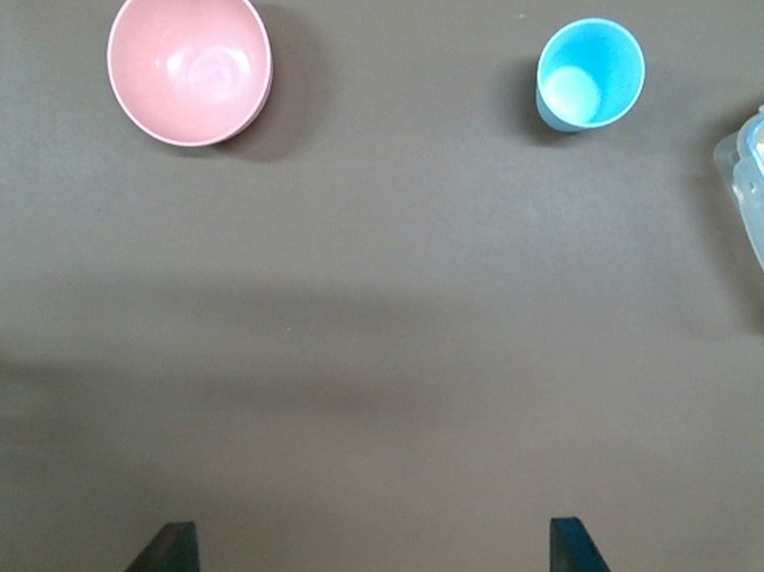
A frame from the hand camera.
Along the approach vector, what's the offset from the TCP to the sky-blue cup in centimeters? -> 34.8 centimetres.
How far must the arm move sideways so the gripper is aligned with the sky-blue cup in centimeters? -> 15.8 centimetres right.
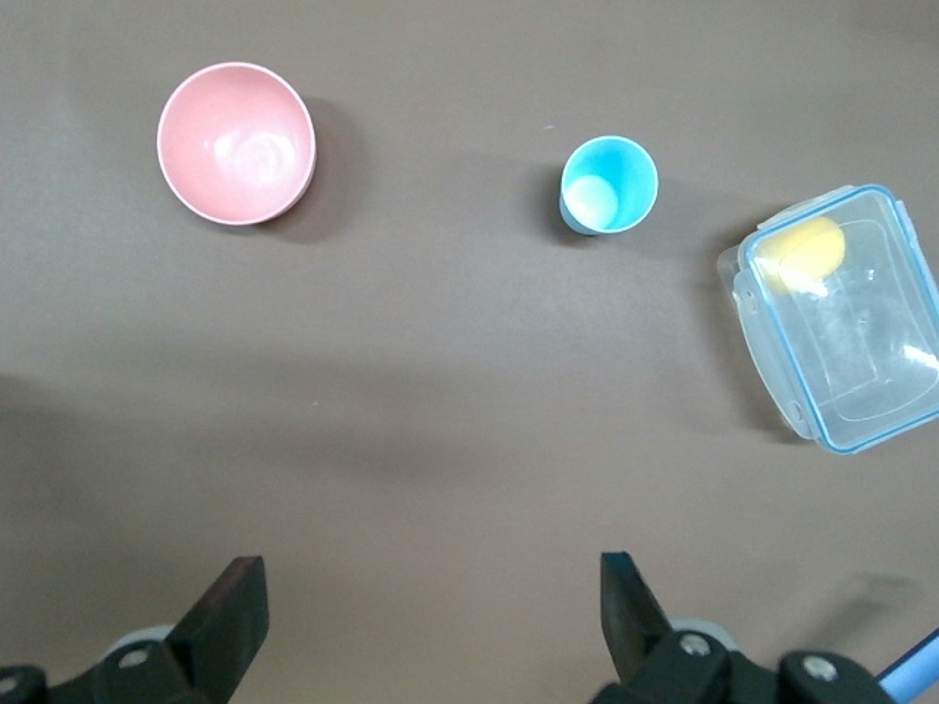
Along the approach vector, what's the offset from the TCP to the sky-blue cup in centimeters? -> 36.4 centimetres.
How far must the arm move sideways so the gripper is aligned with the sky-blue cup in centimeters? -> 13.7 centimetres right.
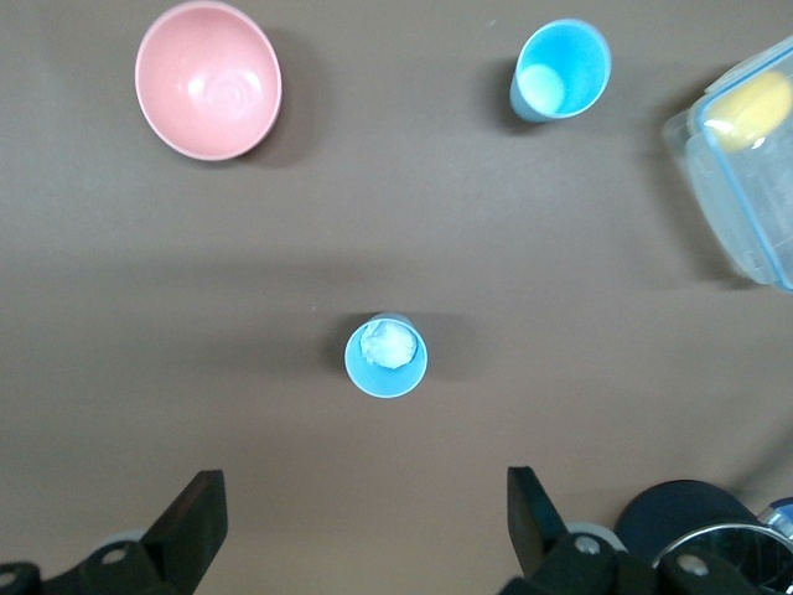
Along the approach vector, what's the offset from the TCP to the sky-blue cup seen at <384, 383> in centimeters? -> 33.2 centimetres.
